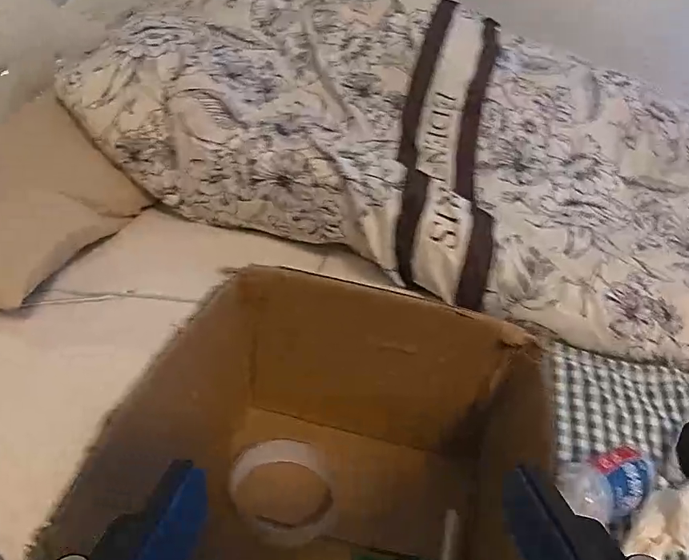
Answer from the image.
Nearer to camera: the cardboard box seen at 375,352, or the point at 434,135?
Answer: I'd say the cardboard box seen at 375,352.
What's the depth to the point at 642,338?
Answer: It's about 50.9 cm away.
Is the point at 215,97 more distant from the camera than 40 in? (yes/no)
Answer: no
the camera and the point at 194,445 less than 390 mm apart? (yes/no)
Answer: yes
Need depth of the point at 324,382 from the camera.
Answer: 38.6 cm, roughly.
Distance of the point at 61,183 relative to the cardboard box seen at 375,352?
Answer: Somewhere around 56.3 cm.
